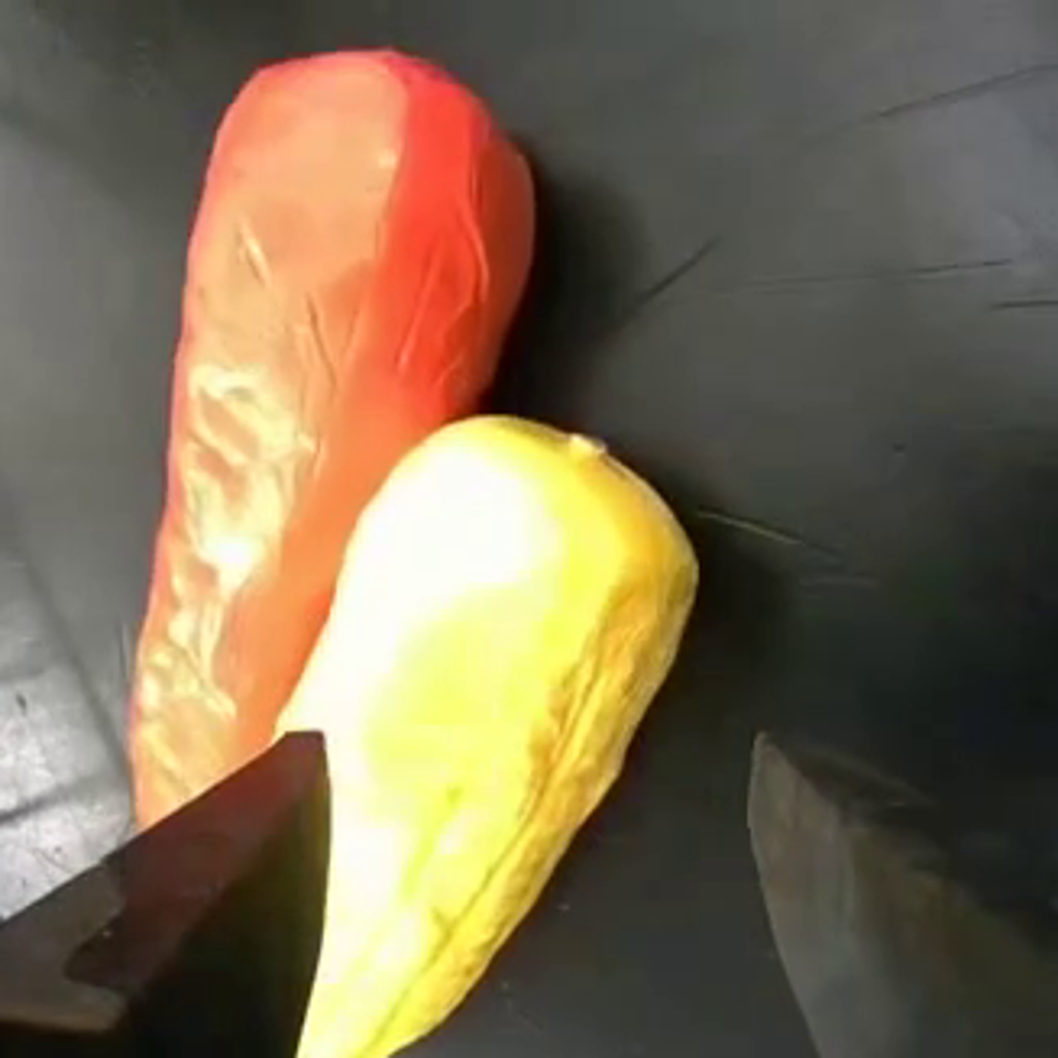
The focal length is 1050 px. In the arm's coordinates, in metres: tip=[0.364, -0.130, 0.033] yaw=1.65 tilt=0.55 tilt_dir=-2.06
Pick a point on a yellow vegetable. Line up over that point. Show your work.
Yellow vegetable: at (473, 729)
Where the gripper would land: (561, 766)
Gap right in the image ≈ -0.008 m
Gap up in the image ≈ 0.005 m
Image right, in the arm's axes = (cos(yaw), sin(yaw)) = (cos(1.65), sin(1.65)) = (-0.079, 0.997)
Image up, in the arm's axes = (-sin(yaw), cos(yaw)) = (-0.997, -0.079)
Move = gap right × image right + gap up × image up = -0.008 × (-0.079, 0.997) + 0.005 × (-0.997, -0.079) = (-0.004, -0.008) m
Goal = tip + move = (0.364, -0.130) + (-0.004, -0.008) = (0.360, -0.138) m
Distance to move = √((-0.004)² + (-0.008)²) = 0.009 m
Lined up to begin with (within 0.02 m)? 0.009 < 0.02, so yes
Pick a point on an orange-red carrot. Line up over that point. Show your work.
Orange-red carrot: at (312, 389)
Where the gripper would land: (561, 766)
Gap right in the image ≈ -0.028 m
Gap up in the image ≈ 0.041 m
Image right, in the arm's axes = (cos(yaw), sin(yaw)) = (cos(1.65), sin(1.65)) = (-0.079, 0.997)
Image up, in the arm's axes = (-sin(yaw), cos(yaw)) = (-0.997, -0.079)
Move = gap right × image right + gap up × image up = -0.028 × (-0.079, 0.997) + 0.041 × (-0.997, -0.079) = (-0.039, -0.031) m
Goal = tip + move = (0.364, -0.130) + (-0.039, -0.031) = (0.325, -0.161) m
Distance to move = √((-0.039)² + (-0.031)²) = 0.050 m
Lined up to begin with (within 0.02 m)? 0.050 ≥ 0.02, so no
